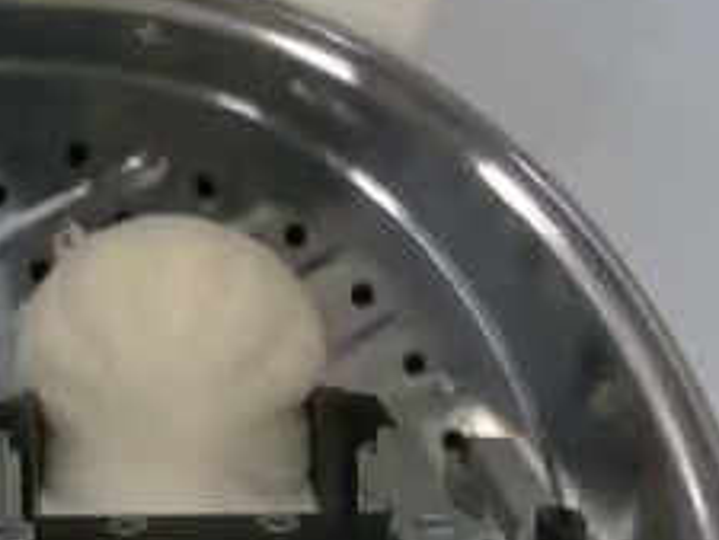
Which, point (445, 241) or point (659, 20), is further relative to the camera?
point (659, 20)

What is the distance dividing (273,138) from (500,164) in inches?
2.60

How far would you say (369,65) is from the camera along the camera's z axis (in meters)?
0.23

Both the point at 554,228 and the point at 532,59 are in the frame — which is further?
the point at 532,59

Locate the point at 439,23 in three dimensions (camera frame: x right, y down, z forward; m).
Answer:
(0.032, -0.105, 0.458)

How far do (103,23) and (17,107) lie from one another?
54 millimetres

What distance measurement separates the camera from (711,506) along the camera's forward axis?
0.779ft

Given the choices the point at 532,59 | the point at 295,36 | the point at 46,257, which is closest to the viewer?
the point at 295,36

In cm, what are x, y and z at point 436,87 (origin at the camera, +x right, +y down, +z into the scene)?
(1.5, -3.8, 22.7)

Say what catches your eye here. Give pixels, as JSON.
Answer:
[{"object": "smooth cream-white baozi bun", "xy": [170, 362]}]

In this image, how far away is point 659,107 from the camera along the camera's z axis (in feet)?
1.60

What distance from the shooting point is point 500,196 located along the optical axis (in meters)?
0.23

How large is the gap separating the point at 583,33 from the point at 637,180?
67 millimetres

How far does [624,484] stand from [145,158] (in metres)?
0.14

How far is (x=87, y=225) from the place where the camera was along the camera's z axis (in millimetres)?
270

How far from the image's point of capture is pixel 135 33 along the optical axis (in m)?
0.23

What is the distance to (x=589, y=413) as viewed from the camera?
0.26 meters

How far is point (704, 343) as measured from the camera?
0.49 metres
